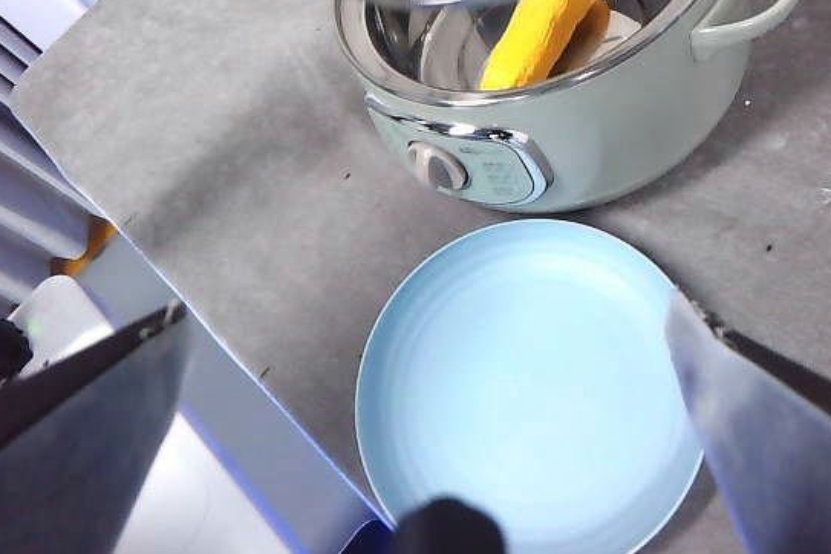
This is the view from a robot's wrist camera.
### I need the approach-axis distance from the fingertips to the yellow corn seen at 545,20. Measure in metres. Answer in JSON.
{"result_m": 0.320}

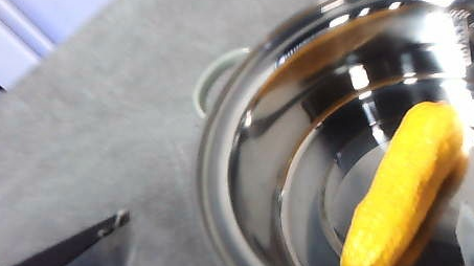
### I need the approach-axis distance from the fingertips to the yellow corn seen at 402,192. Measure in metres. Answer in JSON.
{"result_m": 0.133}

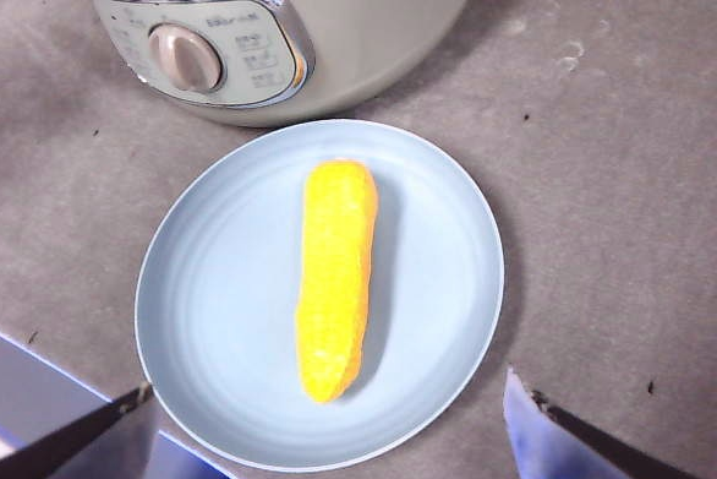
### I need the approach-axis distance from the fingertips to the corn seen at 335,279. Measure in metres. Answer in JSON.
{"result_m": 0.143}

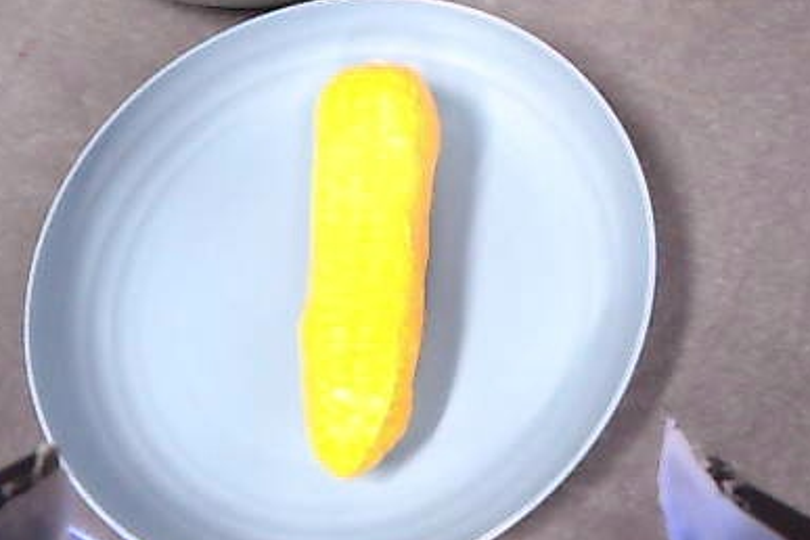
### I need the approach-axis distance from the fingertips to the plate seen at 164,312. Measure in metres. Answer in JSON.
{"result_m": 0.181}

